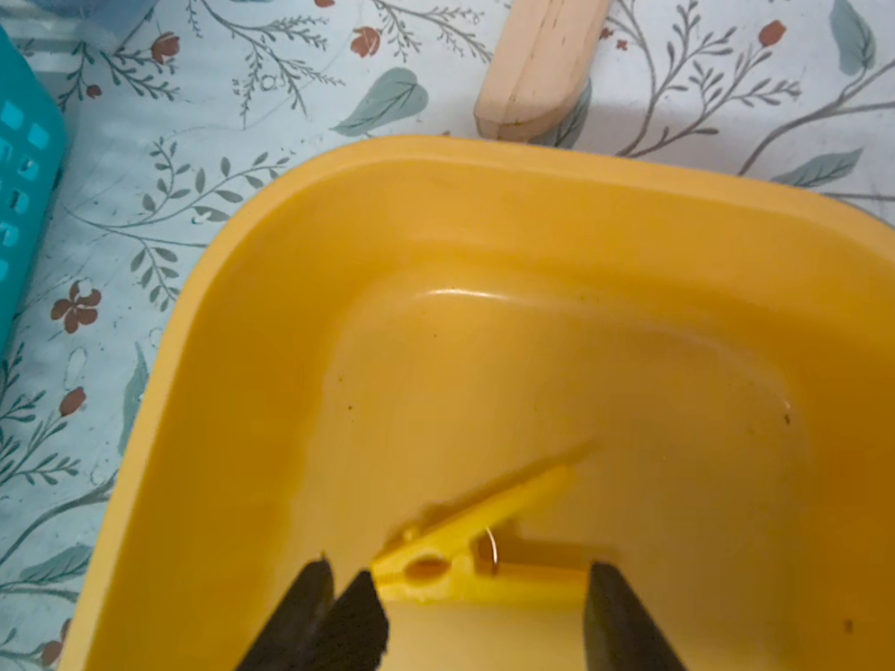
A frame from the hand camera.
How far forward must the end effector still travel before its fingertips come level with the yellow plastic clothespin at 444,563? 46mm
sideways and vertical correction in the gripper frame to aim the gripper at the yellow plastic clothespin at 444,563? left by 5mm, down by 50mm
